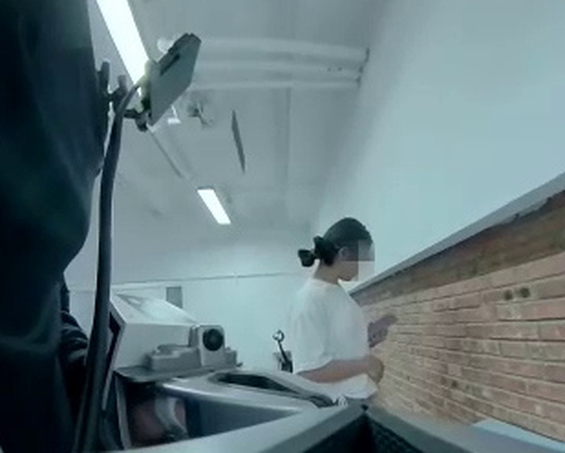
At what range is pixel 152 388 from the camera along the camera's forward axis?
0.514 ft

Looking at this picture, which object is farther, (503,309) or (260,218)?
(260,218)

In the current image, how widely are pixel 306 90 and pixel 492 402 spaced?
2.547 m

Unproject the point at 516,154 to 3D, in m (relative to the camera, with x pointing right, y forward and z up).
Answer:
(0.528, 0.494, 0.196)

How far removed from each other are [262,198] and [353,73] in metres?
2.751

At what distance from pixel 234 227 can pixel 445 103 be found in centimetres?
459.6

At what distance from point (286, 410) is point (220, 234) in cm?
513.4

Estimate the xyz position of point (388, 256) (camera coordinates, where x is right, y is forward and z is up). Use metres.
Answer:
(0.539, 1.342, -0.148)

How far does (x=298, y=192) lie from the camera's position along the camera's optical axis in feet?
13.642

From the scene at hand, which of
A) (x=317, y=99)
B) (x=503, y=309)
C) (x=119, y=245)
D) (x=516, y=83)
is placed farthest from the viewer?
(x=119, y=245)

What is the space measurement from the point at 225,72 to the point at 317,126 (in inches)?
47.68

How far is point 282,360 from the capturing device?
380.5 centimetres

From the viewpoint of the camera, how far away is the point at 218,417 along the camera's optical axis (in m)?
0.129

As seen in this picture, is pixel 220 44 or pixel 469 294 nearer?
pixel 469 294

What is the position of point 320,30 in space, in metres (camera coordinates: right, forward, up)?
(0.191, 1.819, 1.408)

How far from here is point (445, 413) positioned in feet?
3.050

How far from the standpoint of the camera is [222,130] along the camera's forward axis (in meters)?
2.465

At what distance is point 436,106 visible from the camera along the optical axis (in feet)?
2.847

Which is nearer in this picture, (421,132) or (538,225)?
(538,225)

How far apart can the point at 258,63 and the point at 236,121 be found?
0.890 meters

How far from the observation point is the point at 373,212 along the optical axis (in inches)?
61.68

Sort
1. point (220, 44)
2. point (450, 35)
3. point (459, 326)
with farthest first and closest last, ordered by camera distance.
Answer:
point (220, 44) > point (459, 326) > point (450, 35)

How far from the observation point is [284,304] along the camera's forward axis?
467.2 centimetres
